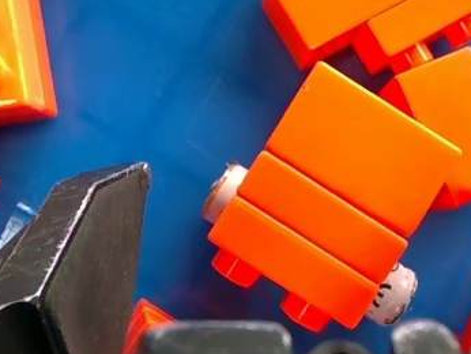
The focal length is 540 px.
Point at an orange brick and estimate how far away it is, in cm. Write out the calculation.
Position in the image: (349, 140)
Edges: (291, 104), (434, 194)
Apparent span = sqrt((434 - 291)^2 + (194 - 104)^2) = 169 px
Actual span ≈ 3.2 cm
Depth = focal length * actual span / apparent span = 540 * 3.2 / 169 = 10.2 cm
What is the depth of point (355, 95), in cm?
10.4
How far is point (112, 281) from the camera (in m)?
0.082
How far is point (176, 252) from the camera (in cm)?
12.5
